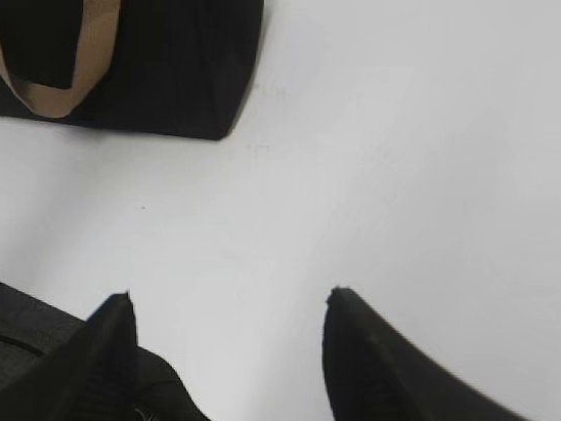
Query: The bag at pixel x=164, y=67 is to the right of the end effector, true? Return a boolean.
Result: false
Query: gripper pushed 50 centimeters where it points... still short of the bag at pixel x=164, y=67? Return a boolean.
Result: false
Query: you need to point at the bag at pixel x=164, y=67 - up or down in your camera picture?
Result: up
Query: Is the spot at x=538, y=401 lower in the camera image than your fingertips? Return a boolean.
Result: true
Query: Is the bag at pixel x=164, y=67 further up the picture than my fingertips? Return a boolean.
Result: true
